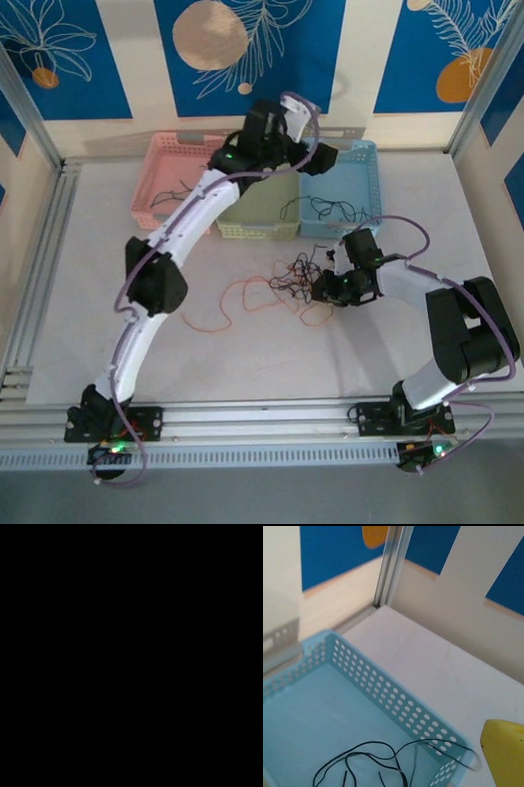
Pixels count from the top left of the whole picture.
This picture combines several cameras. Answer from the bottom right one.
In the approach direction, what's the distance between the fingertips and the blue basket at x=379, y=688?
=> 243 mm
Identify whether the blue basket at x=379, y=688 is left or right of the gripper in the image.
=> right
